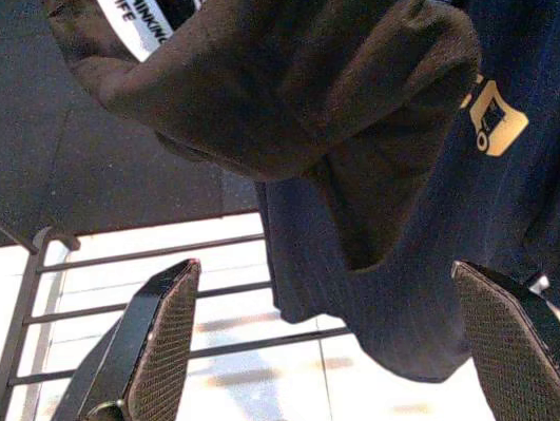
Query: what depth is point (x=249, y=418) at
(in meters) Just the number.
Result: 0.797
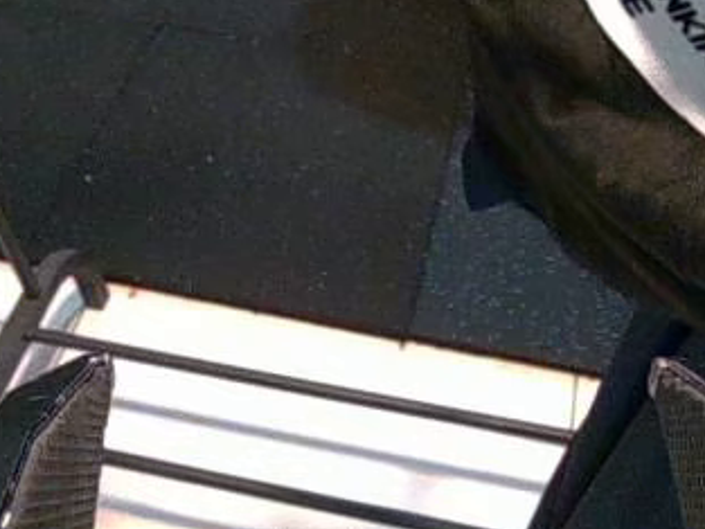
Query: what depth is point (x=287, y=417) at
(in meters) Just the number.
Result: 0.965
